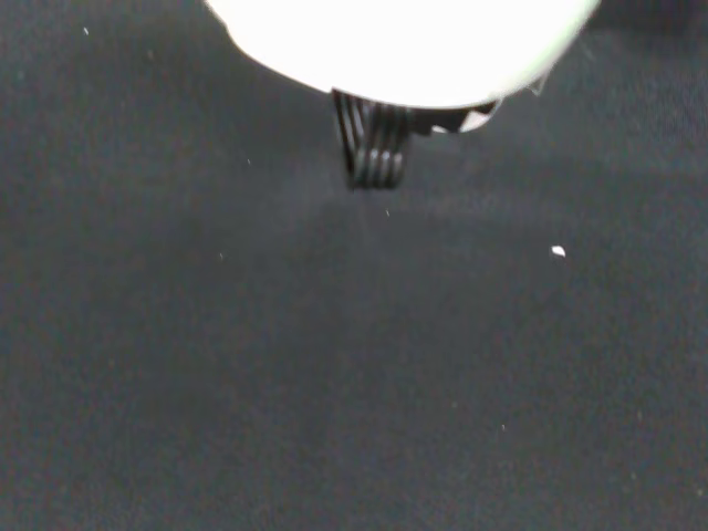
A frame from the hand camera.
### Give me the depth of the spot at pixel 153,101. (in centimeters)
23.9 centimeters

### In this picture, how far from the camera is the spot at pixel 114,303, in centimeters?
21.8 centimeters

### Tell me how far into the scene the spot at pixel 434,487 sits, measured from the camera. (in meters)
0.195 meters

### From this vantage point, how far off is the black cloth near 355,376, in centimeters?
20.6 centimeters

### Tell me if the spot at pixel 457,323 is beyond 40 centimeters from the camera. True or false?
False

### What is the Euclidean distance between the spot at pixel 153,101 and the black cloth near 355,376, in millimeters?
121 millimeters

